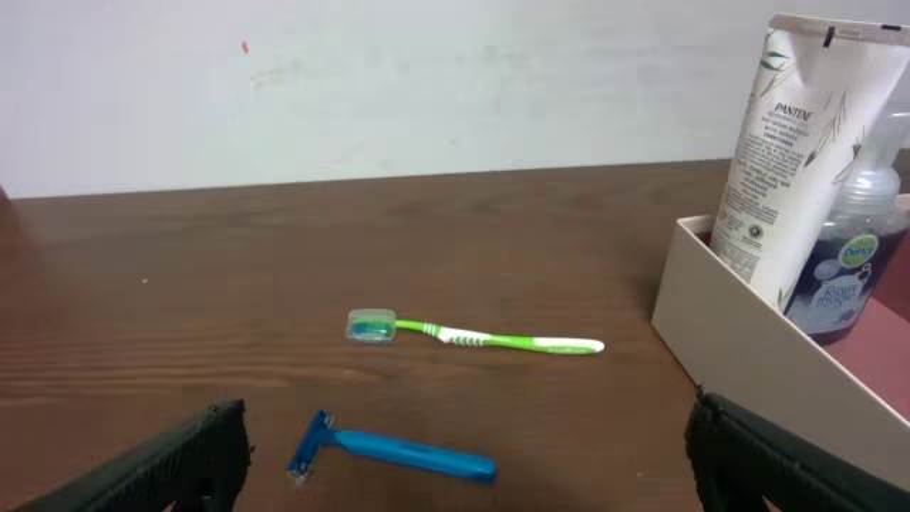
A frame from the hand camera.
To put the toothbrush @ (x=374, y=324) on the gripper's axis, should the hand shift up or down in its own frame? down
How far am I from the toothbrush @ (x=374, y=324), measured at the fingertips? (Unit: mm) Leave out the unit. 259
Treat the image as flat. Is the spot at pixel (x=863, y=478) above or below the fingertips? below
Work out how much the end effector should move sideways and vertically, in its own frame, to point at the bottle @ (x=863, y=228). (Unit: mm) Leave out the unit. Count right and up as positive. 239, -31
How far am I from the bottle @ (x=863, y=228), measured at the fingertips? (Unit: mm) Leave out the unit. 301
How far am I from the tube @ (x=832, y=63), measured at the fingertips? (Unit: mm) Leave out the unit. 243
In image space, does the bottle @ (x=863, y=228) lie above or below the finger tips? above
